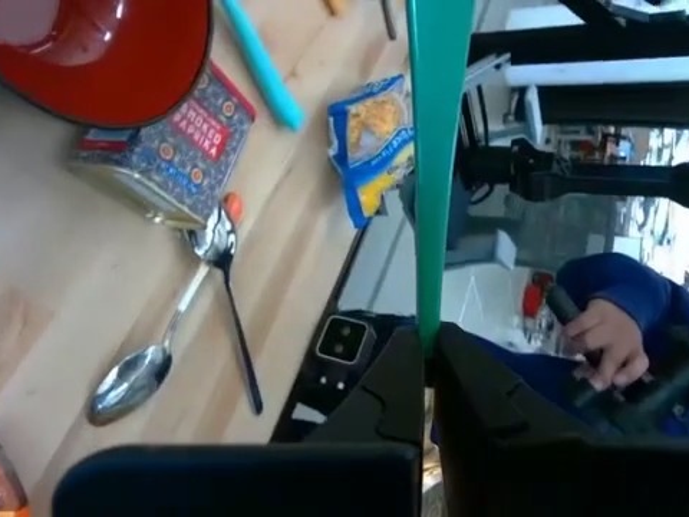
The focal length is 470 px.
Q1. Need depth of the surface at x=280, y=424 from the camera. [millimetres]
A1. 427

Q2. Can you tell how far the bowl @ x=73, y=59 is from the camera? [millimetres]
A2. 200

Q3. How far does the surface at x=352, y=72 lie from the point of view of this shot? [millimetres]
A3. 463

Q4. Camera distance of the surface at x=528, y=193? [millimetres]
A4. 768

Q5. Is the surface at x=32, y=369 less than 100mm out from the lens? Answer yes or no.
A5. No.

Q6. Between the surface at x=280, y=424 and the bowl @ x=73, y=59, how far is it? [millimetres]
A6. 330

